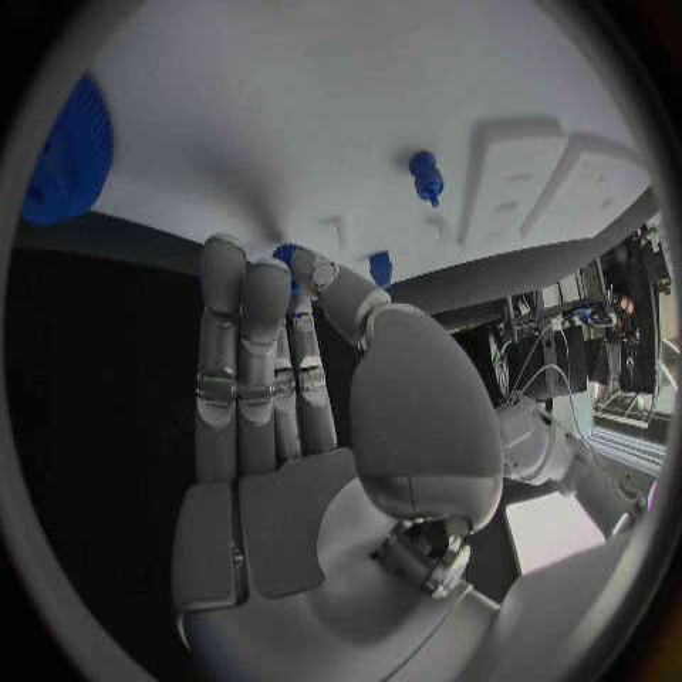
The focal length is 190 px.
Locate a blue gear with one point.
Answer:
[64,149]

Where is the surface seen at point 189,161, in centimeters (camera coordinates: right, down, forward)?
(-6.1, -6.0, 5.2)

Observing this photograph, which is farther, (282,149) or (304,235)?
(304,235)

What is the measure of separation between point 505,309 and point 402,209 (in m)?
1.20

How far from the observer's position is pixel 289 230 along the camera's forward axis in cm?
11.5

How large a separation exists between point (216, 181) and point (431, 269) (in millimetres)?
216

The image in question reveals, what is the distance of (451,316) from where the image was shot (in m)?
1.02

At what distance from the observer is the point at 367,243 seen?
0.471 ft

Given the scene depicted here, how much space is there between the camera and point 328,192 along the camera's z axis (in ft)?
0.30

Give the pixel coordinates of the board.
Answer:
[283,101]

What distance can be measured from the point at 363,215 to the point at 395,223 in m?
0.03

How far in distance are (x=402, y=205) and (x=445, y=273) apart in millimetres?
184

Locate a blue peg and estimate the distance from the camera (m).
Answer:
[428,175], 0.068 m

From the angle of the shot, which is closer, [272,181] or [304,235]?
[272,181]

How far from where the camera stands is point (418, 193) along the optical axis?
0.248 ft

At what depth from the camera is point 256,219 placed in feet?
0.32

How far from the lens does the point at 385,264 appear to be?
15.6cm

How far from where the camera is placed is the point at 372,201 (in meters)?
0.10

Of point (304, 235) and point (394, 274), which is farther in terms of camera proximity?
point (394, 274)

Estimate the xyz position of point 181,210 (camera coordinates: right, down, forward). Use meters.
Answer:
(-0.082, -0.055, 0.073)
